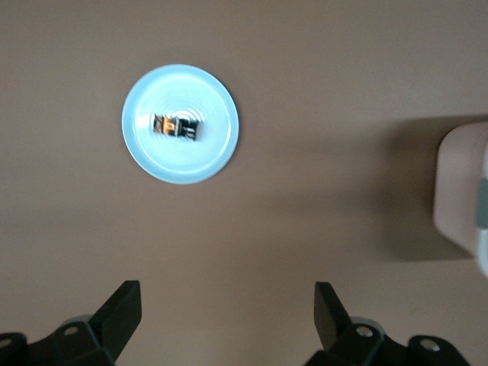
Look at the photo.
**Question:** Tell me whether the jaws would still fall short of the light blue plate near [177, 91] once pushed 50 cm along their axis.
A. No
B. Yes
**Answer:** A.

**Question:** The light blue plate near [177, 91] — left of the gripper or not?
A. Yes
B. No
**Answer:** A.

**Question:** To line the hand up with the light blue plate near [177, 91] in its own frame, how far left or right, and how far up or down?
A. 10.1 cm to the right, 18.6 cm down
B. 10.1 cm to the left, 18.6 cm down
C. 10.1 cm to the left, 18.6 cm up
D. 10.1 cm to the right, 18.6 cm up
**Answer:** C.

